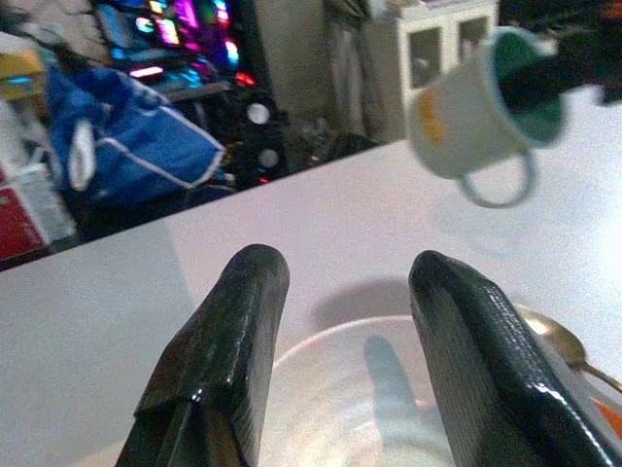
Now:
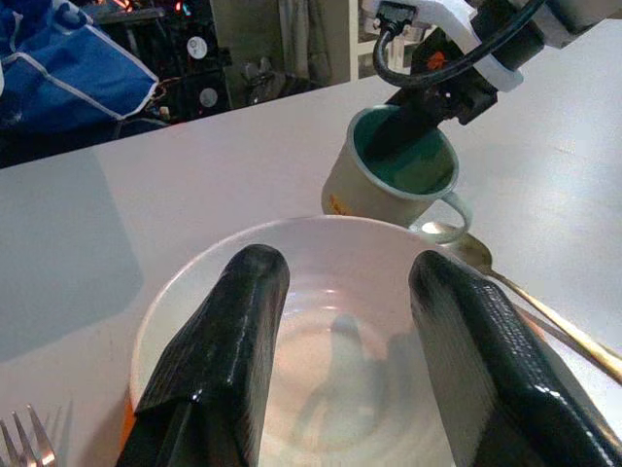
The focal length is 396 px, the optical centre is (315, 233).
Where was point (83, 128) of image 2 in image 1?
[156, 198]
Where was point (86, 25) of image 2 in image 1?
[161, 107]
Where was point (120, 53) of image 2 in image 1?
[189, 127]
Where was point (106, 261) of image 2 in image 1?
hidden
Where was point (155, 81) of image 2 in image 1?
[220, 150]
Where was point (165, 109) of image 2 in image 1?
[229, 176]
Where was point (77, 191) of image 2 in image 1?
[150, 266]
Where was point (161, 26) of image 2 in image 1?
[226, 98]
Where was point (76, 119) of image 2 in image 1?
[150, 190]
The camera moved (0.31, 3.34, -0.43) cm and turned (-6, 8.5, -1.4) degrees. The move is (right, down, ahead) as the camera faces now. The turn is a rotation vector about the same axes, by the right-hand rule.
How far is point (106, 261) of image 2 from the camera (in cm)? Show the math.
Match in image 1: hidden, so can't triangulate
Depth ≈ 32.6 cm
